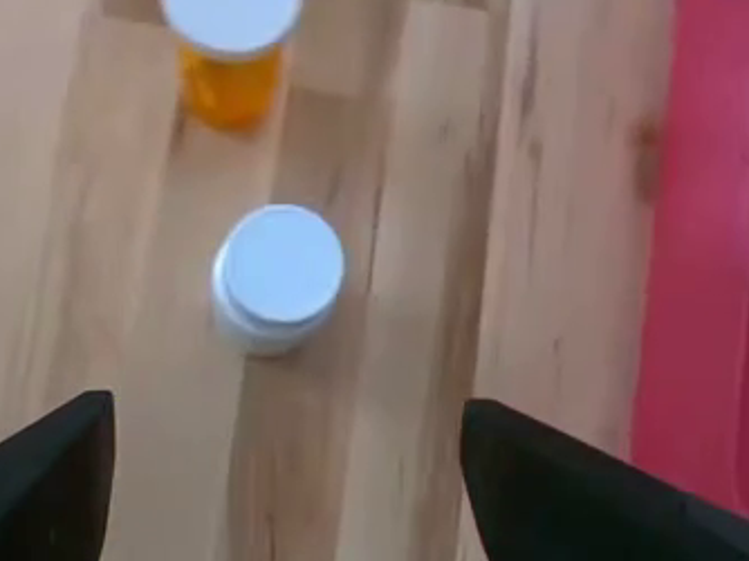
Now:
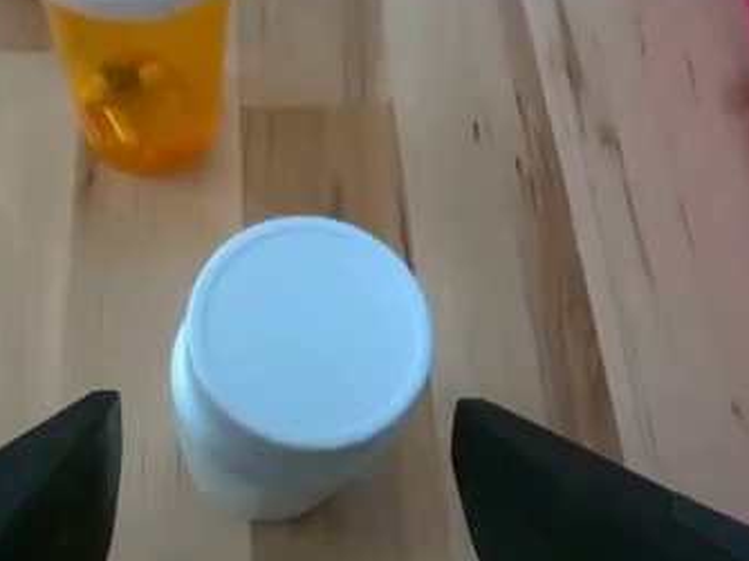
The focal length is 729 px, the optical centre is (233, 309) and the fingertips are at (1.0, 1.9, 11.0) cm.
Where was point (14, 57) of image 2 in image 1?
[143, 27]
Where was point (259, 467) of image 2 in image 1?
[252, 330]
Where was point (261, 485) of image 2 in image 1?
[252, 339]
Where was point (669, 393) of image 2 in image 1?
[518, 329]
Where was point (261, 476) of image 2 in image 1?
[252, 335]
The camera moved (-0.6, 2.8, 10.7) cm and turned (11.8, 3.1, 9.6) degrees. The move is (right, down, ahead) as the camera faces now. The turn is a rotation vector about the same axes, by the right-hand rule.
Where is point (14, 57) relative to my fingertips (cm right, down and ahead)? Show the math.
Match in image 1: (143, 27)
Lens distortion: small
Corrected for the turn = (143, 27) rotated by (-11.8, -3.1, -9.6) degrees = (77, 208)
Disparity in y = 208 - 57 = 151 px
Pixels from centre = 208 - 309 = -101 px
Depth = (focal length · move down - pixels from centre · move ahead) / disparity = (729 · 2.8 - (-101) · 10.7) / 151 = (2041.2 - (-1080.7)) / 151 = 3121.9 / 151 = 20.7 cm
Right of the camera = (x - centre x) · depth / focal length = (14 - 233) · 20.7 / 729 = -6.2 cm
Down from the camera = (y - centre y) · depth / focal length = (57 - 309) · 20.7 / 729 = -7.2 cm
From the fingertips = (right, down, depth) - fingertips = (-6.2, -7.2, 20.7) - (1.0, 1.9, 11.0) = (-7.2, -9.1, 9.7) cm
Would closing now pinch that exact spot? no
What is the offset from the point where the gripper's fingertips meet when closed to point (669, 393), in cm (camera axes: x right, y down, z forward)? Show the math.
Match in image 1: (518, 329)
Lens distortion: small
Corrected for the turn = (518, 329) rotated by (-11.8, -3.1, -9.6) degrees = (491, 434)
Disparity in x = 491 - 669 = -178 px
Pixels from centre = 491 - 233 = 258 px
Depth = (focal length · move right - pixels from centre · move ahead) / disparity = (729 · (-0.6) - 258 · 10.7) / (-178) = (-437.4 - 2760.6) / (-178) = -3198 / (-178) = 18.0 cm
Right of the camera = (x - centre x) · depth / focal length = (669 - 233) · 18.0 / 729 = 10.8 cm
Down from the camera = (y - centre y) · depth / focal length = (393 - 309) · 18.0 / 729 = 2.1 cm
From the fingertips = (right, down, depth) - fingertips = (10.8, 2.1, 18.0) - (1.0, 1.9, 11.0) = (9.8, 0.2, 7.0) cm
Would closing now pinch that exact spot? no
